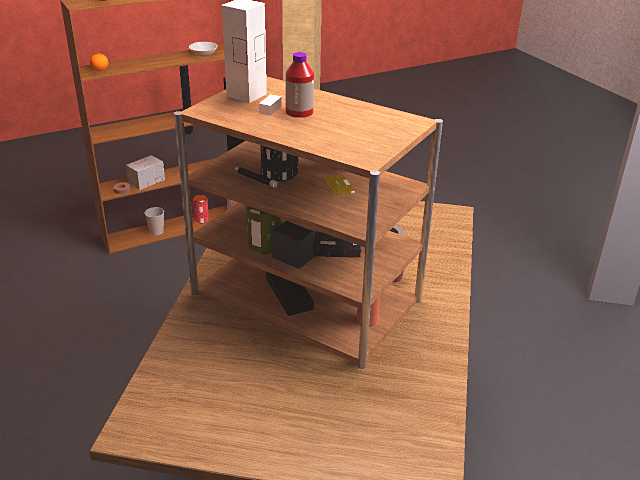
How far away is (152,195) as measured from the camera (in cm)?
372.9

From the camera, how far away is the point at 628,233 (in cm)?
287.3

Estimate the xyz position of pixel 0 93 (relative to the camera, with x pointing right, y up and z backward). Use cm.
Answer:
(-175.4, 80.4, -407.4)

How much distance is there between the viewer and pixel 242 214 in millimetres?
1947

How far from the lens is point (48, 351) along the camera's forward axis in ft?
9.036

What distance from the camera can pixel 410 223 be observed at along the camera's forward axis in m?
2.269

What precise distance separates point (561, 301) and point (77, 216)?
2.240 m

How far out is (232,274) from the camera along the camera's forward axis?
2.002 meters

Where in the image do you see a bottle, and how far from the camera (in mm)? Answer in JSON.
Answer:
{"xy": [299, 87], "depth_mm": 1629}

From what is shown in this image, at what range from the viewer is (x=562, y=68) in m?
5.339

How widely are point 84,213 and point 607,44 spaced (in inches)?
139.16

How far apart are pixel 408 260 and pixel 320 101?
43.3 cm

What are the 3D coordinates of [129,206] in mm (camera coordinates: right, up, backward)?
(-933, 164, -3635)

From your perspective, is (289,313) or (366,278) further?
(289,313)

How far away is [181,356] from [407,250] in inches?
23.62

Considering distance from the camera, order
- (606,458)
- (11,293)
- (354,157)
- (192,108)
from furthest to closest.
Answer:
(11,293) > (606,458) > (192,108) > (354,157)

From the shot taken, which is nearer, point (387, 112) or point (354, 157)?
point (354, 157)

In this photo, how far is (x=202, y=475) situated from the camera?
58.52 inches
